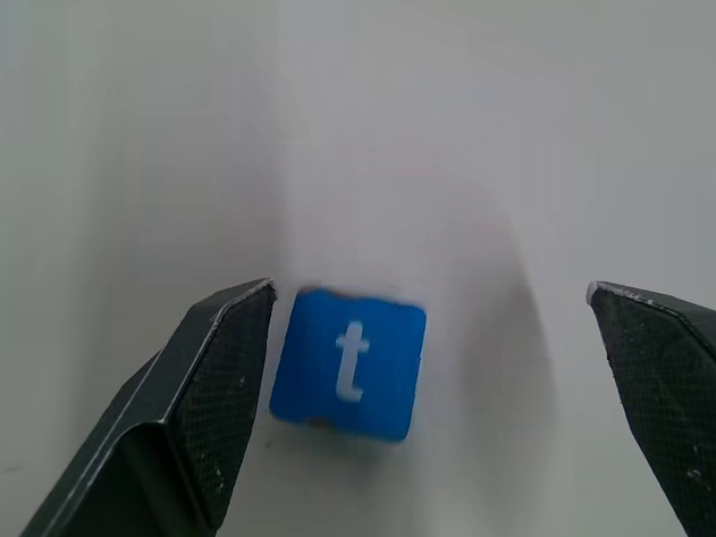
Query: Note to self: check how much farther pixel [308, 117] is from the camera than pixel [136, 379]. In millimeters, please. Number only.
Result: 66
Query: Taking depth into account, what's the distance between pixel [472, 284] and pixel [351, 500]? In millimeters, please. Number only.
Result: 59
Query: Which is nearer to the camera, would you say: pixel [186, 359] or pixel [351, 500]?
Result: pixel [186, 359]
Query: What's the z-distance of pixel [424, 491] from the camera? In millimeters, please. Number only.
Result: 101
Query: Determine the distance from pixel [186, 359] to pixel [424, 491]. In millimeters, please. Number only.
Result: 65
